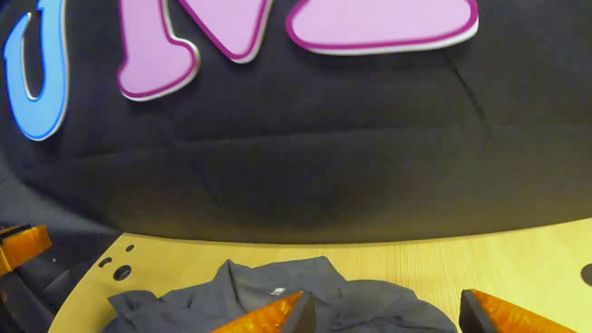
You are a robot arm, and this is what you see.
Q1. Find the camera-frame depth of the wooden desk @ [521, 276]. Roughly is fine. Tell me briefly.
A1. Roughly 265 mm.

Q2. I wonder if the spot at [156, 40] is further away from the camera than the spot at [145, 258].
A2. No.

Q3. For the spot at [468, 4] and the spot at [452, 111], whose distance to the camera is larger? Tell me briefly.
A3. The farther one is the spot at [452, 111].

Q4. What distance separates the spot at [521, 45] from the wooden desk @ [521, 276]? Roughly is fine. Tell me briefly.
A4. My estimate is 321 mm.

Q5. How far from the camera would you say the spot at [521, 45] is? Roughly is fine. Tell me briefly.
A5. I'd estimate 165 mm.

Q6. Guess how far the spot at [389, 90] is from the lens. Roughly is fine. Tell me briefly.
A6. The spot at [389, 90] sits about 228 mm away.

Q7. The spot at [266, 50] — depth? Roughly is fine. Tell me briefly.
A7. It's roughly 227 mm from the lens.

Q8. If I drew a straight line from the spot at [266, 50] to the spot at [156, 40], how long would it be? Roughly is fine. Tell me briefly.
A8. Roughly 116 mm in a straight line.

